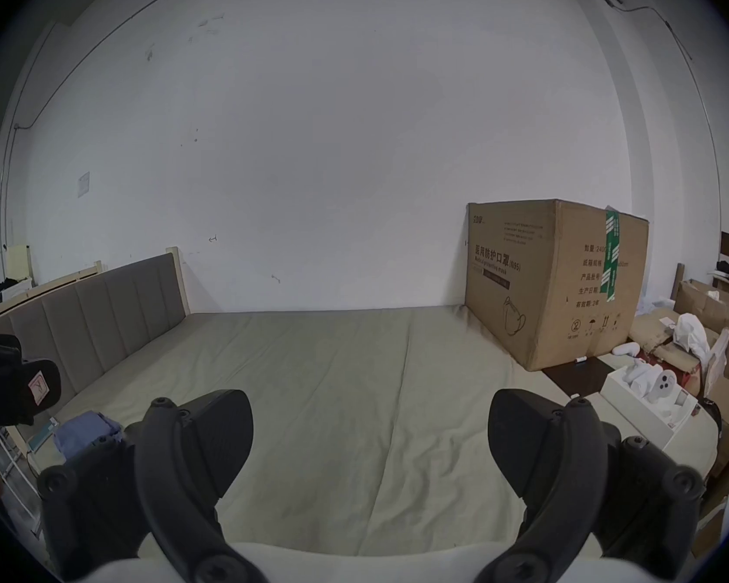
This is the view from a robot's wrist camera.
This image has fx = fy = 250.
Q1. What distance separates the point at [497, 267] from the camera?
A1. 32.6 in

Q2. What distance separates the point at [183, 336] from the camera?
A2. 35.6 in

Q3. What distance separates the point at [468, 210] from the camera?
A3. 41.4 in

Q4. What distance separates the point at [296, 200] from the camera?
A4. 41.5 in

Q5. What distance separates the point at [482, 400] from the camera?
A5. 21.0 in

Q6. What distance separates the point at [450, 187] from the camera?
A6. 40.3 in

